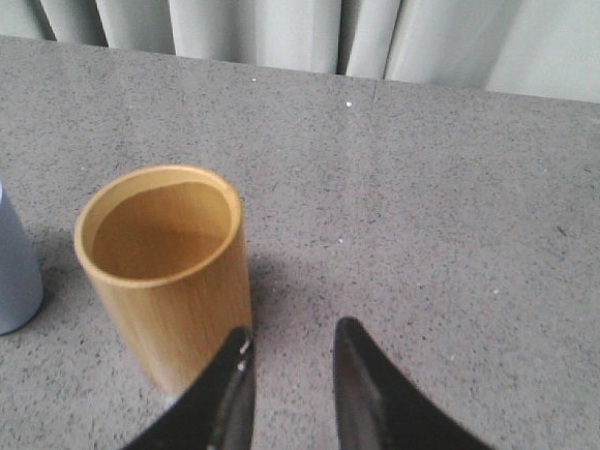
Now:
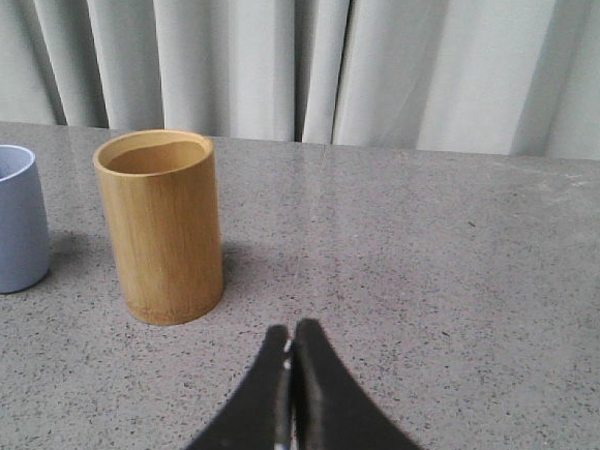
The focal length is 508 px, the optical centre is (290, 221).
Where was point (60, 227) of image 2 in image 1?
[54, 222]
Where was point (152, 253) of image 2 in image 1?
[164, 348]
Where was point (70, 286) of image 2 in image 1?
[71, 325]
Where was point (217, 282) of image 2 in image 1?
hidden
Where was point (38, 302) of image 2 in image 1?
[34, 351]
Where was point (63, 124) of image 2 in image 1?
[52, 40]
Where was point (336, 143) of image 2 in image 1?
[390, 77]
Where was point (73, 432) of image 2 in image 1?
out of view
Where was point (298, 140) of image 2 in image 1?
[342, 71]
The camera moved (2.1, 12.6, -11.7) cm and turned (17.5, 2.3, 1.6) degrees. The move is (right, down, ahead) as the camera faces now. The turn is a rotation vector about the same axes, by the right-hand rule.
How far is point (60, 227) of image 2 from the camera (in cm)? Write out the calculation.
Match in image 1: (54, 222)
Lens distortion: small
Without the rotation = (54, 222) rotated by (-17.5, -2.3, -1.6) degrees = (18, 392)
Disparity in y = 392 − 227 = 165 px
Pixels from centre = 392 − 221 = 171 px
Depth = (focal length × move down − pixels from centre × move ahead) ÷ disparity = (508 × 12.6 − 171 × (-11.7)) ÷ 165 = (6400.8 − (-2000.7)) ÷ 165 = 8401.5 ÷ 165 = 50.9 cm
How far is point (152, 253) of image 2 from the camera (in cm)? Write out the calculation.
Match in image 1: (164, 348)
Lens distortion: small
Without the rotation = (164, 348) rotated by (-17.5, -2.3, -1.6) degrees = (129, 540)
Disparity in y = 540 − 253 = 287 px
Pixels from centre = 540 − 221 = 319 px
Depth = (focal length × move down − pixels from centre × move ahead) ÷ disparity = (508 × 12.6 − 319 × (-11.7)) ÷ 287 = (6400.8 − (-3732.3)) ÷ 287 = 10133.1 ÷ 287 = 35.3 cm
